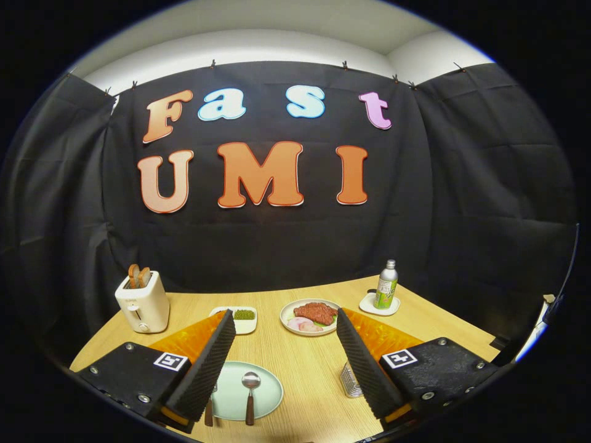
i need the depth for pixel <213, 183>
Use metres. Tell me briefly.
Somewhere near 0.799 m.
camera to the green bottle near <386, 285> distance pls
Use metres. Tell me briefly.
Roughly 0.548 m from the viewpoint.
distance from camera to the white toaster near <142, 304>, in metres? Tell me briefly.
About 0.368 m.
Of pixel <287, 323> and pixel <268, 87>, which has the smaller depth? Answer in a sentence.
Pixel <287, 323> is closer.
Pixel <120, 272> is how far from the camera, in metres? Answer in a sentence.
Its depth is about 0.707 m.
